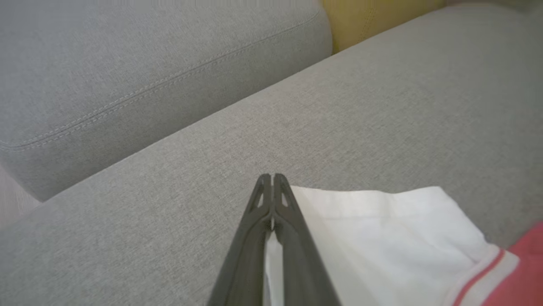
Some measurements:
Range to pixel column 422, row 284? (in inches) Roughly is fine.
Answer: About 4 inches from the camera.
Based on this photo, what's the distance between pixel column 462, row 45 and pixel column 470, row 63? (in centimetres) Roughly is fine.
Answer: I'd say 4 centimetres.
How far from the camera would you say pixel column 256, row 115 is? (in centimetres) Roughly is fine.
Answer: Roughly 20 centimetres.
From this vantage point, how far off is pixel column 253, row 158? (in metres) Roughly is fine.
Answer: I'd say 0.17 metres.
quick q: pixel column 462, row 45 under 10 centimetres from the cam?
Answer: No
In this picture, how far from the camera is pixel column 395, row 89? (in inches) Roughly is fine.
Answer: Maybe 8 inches.
